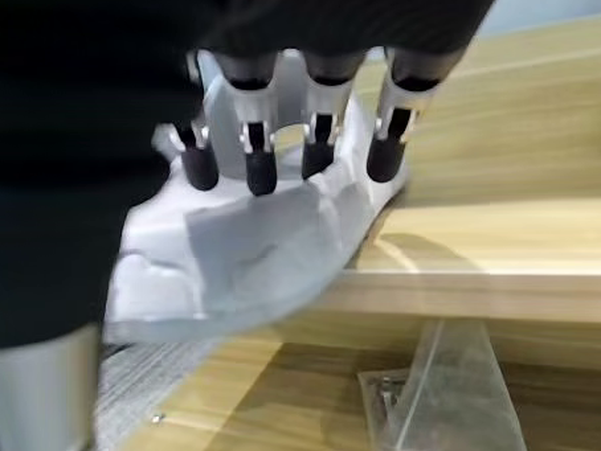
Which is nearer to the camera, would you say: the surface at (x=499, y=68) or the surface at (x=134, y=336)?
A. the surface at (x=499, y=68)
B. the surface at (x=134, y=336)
B. the surface at (x=134, y=336)

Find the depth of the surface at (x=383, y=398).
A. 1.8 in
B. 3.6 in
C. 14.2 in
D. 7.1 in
C. 14.2 in

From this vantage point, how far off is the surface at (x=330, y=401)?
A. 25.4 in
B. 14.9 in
B. 14.9 in

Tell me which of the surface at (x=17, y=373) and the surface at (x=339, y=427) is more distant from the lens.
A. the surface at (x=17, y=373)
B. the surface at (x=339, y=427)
B. the surface at (x=339, y=427)

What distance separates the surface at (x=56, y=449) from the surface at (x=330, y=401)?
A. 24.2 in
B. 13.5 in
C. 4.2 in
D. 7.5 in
B. 13.5 in

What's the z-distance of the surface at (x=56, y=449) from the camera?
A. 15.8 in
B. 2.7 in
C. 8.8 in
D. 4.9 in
B. 2.7 in

